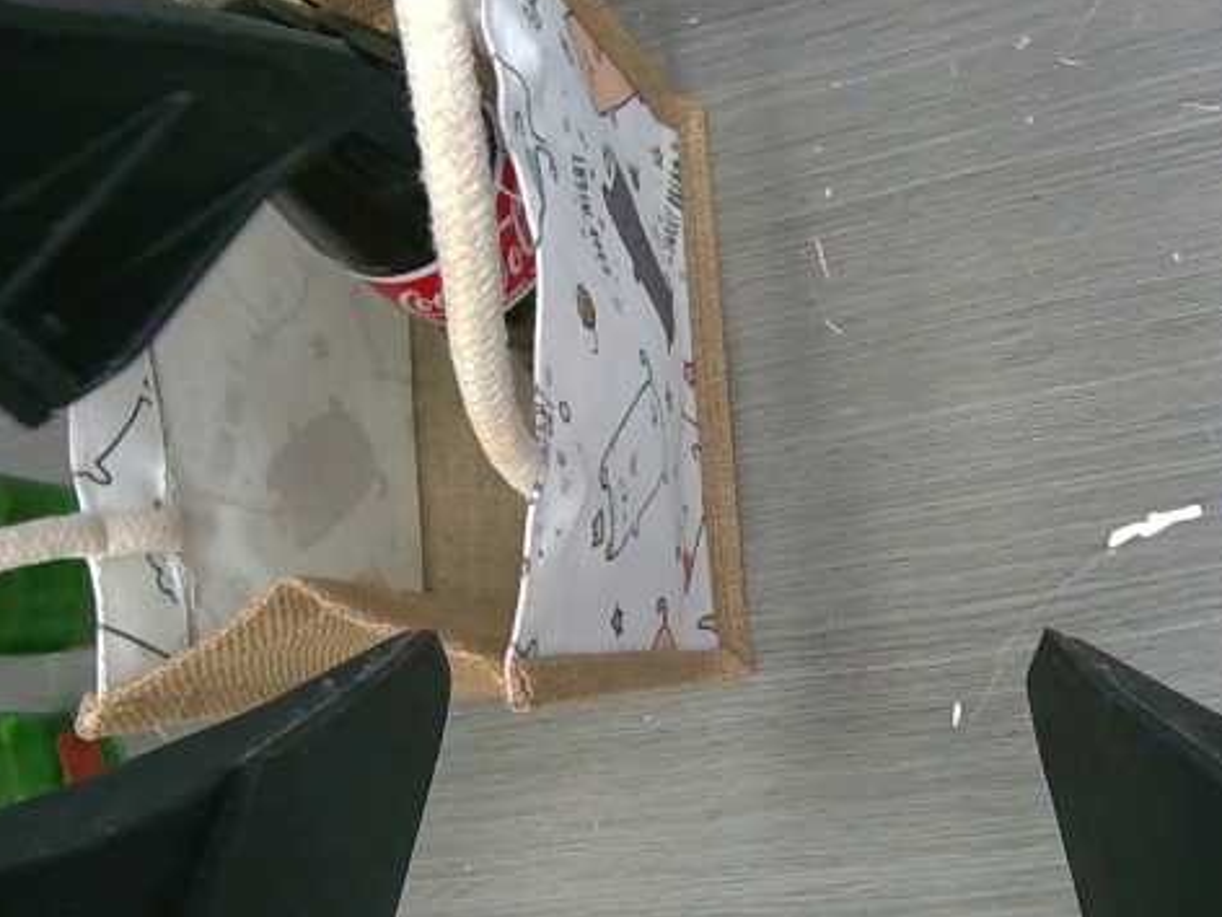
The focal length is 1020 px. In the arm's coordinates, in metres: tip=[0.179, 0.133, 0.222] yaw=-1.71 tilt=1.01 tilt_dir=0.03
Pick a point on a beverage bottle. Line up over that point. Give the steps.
Beverage bottle: at (353, 200)
Going straight down, the gripper lands at: (902, 656)
Offset right in the picture ≈ -0.105 m
Offset up in the picture ≈ 0.105 m
Picture right, in the arm's axes = (cos(yaw), sin(yaw)) = (cos(-1.71), sin(-1.71)) = (-0.139, -0.990)
Picture up, in the arm's axes = (-sin(yaw), cos(yaw)) = (0.990, -0.139)
Move = offset right · picture right + offset up · picture up = -0.105 · (-0.139, -0.990) + 0.105 · (0.990, -0.139) = (0.119, 0.089) m
New position = tip + move = (0.179, 0.133) + (0.119, 0.089) = (0.298, 0.222) m
Length of the move = √(0.119² + 0.089²) = 0.149 m
Already lined up (within 0.02 m)? 0.149 ≥ 0.02, so no
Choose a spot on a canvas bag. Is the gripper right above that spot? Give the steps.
Canvas bag: at (599, 589)
Going straight down, the gripper lands at: (902, 656)
Offset right in the picture ≈ -0.065 m
Offset up in the picture ≈ 0.017 m
Picture right, in the arm's axes = (cos(yaw), sin(yaw)) = (cos(-1.71), sin(-1.71)) = (-0.139, -0.990)
Picture up, in the arm's axes = (-sin(yaw), cos(yaw)) = (0.990, -0.139)
Move = offset right · picture right + offset up · picture up = -0.065 · (-0.139, -0.990) + 0.017 · (0.990, -0.139) = (0.026, 0.062) m
New position = tip + move = (0.179, 0.133) + (0.026, 0.062) = (0.205, 0.195) m
Length of the move = √(0.026² + 0.062²) = 0.067 m
Lined up (within 0.02 m)? 0.067 ≥ 0.02, so no
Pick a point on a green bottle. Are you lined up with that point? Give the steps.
Green bottle: at (34, 610)
Going straight down, the gripper lands at: (902, 656)
Offset right in the picture ≈ -0.304 m
Offset up in the picture ≈ 0.016 m
Picture right, in the arm's axes = (cos(yaw), sin(yaw)) = (cos(-1.71), sin(-1.71)) = (-0.139, -0.990)
Picture up, in the arm's axes = (-sin(yaw), cos(yaw)) = (0.990, -0.139)
Move = offset right · picture right + offset up · picture up = -0.304 · (-0.139, -0.990) + 0.016 · (0.990, -0.139) = (0.058, 0.299) m
New position = tip + move = (0.179, 0.133) + (0.058, 0.299) = (0.237, 0.432) m
Length of the move = √(0.058² + 0.299²) = 0.305 m
Lined up (within 0.02 m)? 0.305 ≥ 0.02, so no
